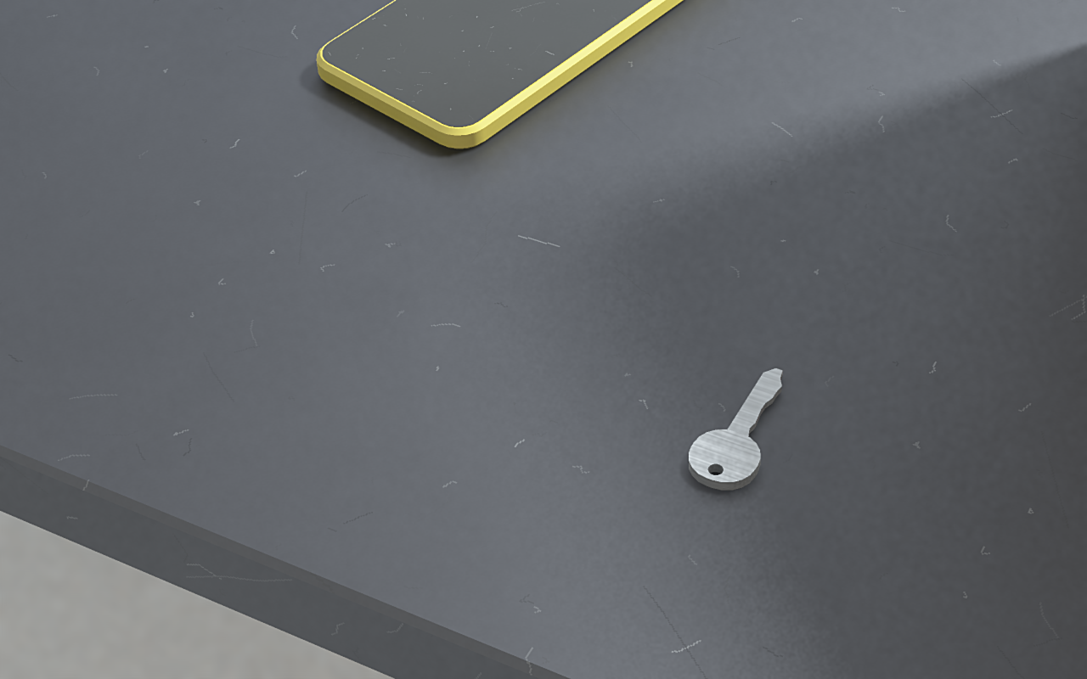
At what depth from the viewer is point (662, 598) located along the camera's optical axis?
0.482 meters

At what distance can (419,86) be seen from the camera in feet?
2.046

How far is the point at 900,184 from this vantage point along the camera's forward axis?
0.592 m

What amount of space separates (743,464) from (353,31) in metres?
0.223

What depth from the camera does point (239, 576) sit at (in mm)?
508

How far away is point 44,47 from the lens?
0.662m

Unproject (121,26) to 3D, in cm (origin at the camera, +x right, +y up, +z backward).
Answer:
(-14.3, 10.6, -66.9)

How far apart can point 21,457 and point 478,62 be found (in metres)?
0.198

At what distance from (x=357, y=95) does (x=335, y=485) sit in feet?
0.537

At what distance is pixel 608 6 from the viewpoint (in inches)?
25.64

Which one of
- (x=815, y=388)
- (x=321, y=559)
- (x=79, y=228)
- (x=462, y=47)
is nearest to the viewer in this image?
(x=321, y=559)

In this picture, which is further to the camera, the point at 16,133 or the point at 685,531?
the point at 16,133

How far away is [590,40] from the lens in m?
0.638

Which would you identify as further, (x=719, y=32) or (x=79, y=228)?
(x=719, y=32)

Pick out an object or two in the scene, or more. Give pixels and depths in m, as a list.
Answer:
- key [734,441]: 0.515 m

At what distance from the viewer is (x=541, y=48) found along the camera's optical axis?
63.6cm

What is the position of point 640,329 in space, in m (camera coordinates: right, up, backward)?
(0.027, 0.003, -0.551)

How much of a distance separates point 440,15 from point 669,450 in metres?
0.202
